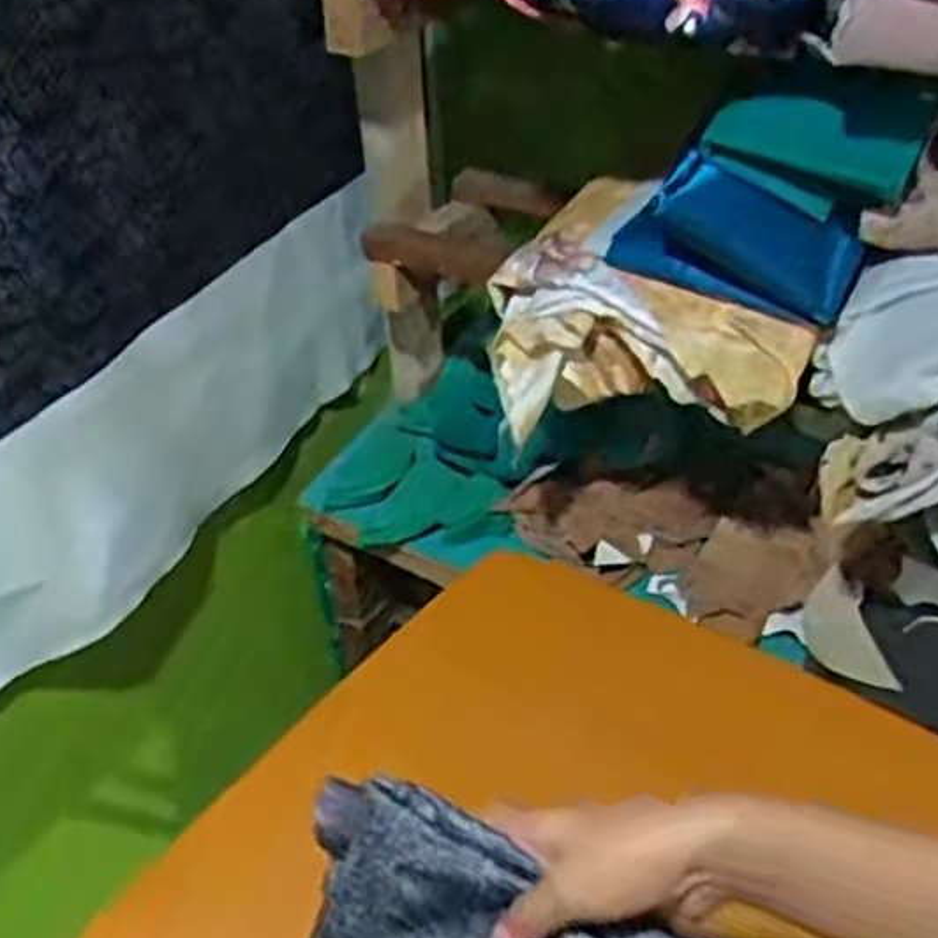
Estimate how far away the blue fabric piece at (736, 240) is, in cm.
72.5
